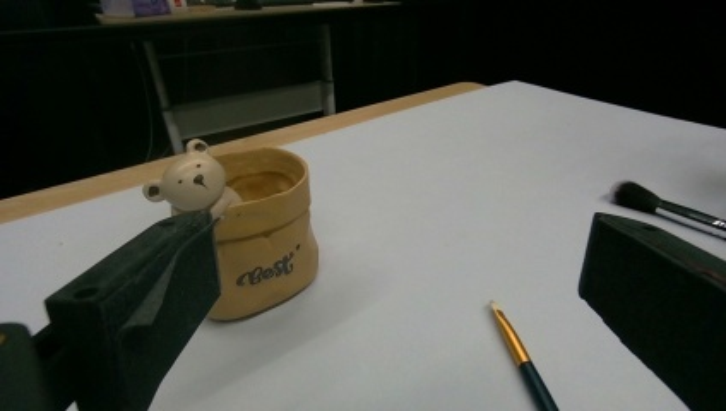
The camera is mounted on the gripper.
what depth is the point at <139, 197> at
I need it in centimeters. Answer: The camera is 33.4 cm from the point at <139, 197>.
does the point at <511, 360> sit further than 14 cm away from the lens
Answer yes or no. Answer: yes
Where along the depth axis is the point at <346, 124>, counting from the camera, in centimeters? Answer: Looks like 53.2 cm.
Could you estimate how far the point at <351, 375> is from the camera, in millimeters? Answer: The depth is 187 mm.
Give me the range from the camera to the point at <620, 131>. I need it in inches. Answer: I'd say 17.9 in.
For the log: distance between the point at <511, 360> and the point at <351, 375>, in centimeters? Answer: I'd say 8.4 cm.
